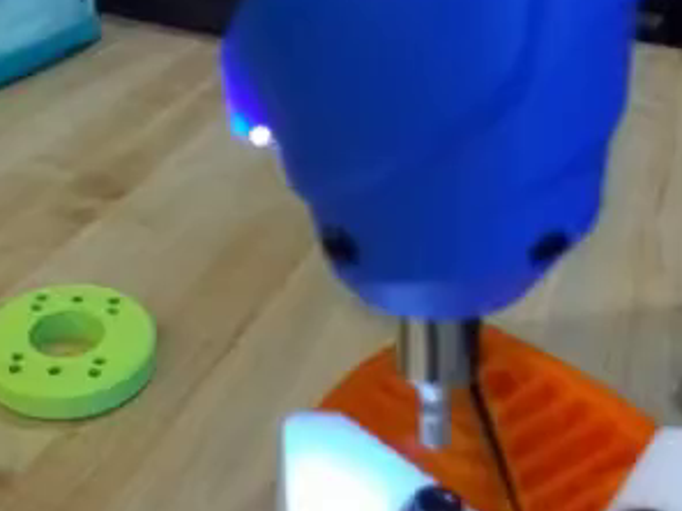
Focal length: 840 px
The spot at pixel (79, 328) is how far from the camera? Maybe 42.3 centimetres.
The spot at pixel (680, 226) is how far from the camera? Maybe 58.8 centimetres.
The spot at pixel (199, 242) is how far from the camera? Maybe 52.0 centimetres.
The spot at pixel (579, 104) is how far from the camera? Maybe 8.7 centimetres.
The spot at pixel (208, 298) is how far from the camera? Maybe 47.3 centimetres.
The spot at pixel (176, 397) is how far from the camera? Maybe 40.2 centimetres.
